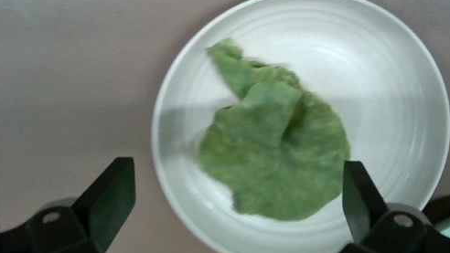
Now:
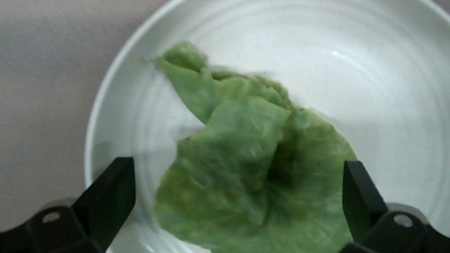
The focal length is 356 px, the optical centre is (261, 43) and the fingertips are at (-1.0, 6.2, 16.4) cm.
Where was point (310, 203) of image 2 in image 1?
[310, 158]
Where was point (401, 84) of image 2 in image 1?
[379, 78]
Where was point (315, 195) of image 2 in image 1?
[313, 153]
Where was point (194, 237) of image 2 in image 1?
[225, 178]
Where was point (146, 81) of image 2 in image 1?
[199, 64]
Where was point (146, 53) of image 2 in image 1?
[202, 45]
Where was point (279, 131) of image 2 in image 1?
[293, 107]
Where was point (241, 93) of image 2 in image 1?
[269, 78]
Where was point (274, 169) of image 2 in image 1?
[287, 132]
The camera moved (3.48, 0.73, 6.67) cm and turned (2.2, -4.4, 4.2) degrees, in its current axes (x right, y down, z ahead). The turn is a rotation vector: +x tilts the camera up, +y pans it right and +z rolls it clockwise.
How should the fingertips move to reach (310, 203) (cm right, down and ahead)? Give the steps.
Same point in image 1: (310, 158)
Lens distortion: small
With the camera's turn undone = (310, 158) rotated by (-2.2, 4.4, -4.2) degrees = (348, 170)
Disparity in x = 348 - 310 = 38 px
Pixels from centre = 348 - 261 = 87 px
Depth = (focal length * move right - pixels from centre * move ahead) / disparity = (356 * 3.48 - 87 * 6.67) / 38 = (1238.88 - 580.29) / 38 = 658.59 / 38 = 17.3 cm
Right of the camera = (x - centre x) * depth / focal length = (310 - 261) * 17.3 / 356 = 2.4 cm
Down from the camera = (y - centre y) * depth / focal length = (203 - 43) * 17.3 / 356 = 7.8 cm
From the fingertips = (right, down, depth) - fingertips = (2.4, 7.8, 17.3) - (-1.0, 6.2, 16.4) = (3.4, 1.6, 0.9) cm
Between the fingers? no
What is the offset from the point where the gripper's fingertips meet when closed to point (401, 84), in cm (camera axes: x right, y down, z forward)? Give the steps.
Same point in image 1: (379, 78)
Lens distortion: small
With the camera's turn undone = (379, 78) rotated by (-2.2, 4.4, -4.2) degrees = (414, 83)
Disparity in x = 414 - 401 = 13 px
Pixels from centre = 414 - 261 = 153 px
Depth = (focal length * move right - pixels from centre * move ahead) / disparity = (356 * 3.48 - 153 * 6.67) / 13 = (1238.88 - 1020.51) / 13 = 218.37 / 13 = 16.8 cm
Right of the camera = (x - centre x) * depth / focal length = (401 - 261) * 16.8 / 356 = 6.6 cm
Down from the camera = (y - centre y) * depth / focal length = (84 - 43) * 16.8 / 356 = 1.9 cm
From the fingertips = (right, down, depth) - fingertips = (6.6, 1.9, 16.8) - (-1.0, 6.2, 16.4) = (7.6, -4.3, 0.4) cm
Between the fingers? no
